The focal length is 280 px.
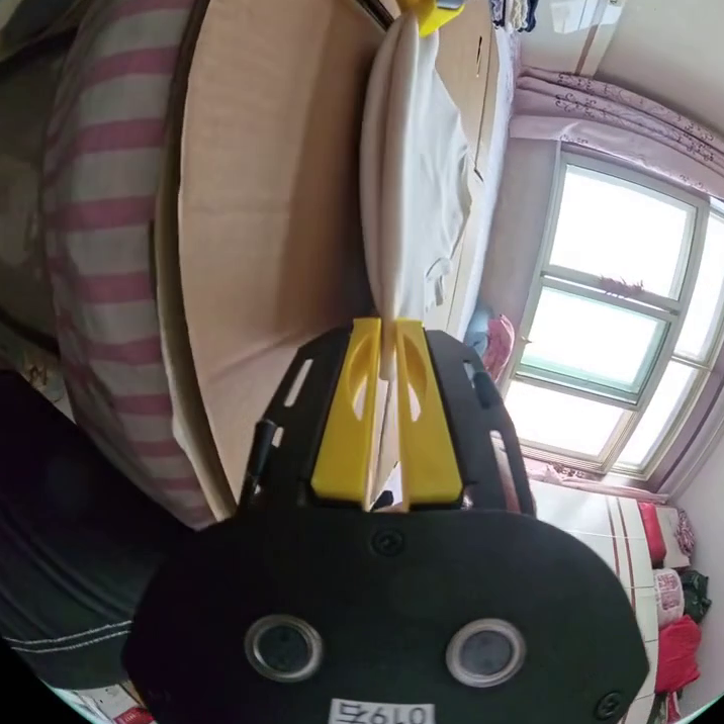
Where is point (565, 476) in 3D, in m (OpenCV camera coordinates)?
(2.383, 1.468, 2.726)

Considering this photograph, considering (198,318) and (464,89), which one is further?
(464,89)

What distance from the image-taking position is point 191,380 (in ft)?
0.485

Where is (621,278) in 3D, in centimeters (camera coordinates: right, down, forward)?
(250.2, -72.4, 192.0)

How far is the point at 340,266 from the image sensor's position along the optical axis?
0.710ft

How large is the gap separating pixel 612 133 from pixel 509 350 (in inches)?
78.84

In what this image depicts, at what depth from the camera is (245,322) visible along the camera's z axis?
0.161 metres

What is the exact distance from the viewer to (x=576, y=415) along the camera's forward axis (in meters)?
2.727

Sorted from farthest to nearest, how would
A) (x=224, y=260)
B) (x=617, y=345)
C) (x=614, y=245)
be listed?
(x=617, y=345)
(x=614, y=245)
(x=224, y=260)

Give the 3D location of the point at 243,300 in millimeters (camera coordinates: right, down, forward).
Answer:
(-69, -34, 154)

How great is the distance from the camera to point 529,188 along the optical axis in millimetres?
1806

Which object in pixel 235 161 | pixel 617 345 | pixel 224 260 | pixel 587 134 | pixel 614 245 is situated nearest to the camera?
pixel 235 161

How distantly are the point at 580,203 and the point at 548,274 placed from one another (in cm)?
76.6

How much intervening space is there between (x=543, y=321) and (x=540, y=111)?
6.510 feet

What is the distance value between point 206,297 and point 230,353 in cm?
3.8

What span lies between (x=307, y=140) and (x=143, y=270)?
123 mm

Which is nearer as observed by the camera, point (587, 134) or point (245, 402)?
point (245, 402)

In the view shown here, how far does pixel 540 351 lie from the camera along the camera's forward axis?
264.6 cm

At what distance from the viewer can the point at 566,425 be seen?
2851 mm

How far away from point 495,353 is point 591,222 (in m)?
1.601

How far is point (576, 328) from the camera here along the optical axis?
7.730 feet

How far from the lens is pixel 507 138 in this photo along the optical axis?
1549 mm

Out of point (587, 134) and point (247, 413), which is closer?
point (247, 413)
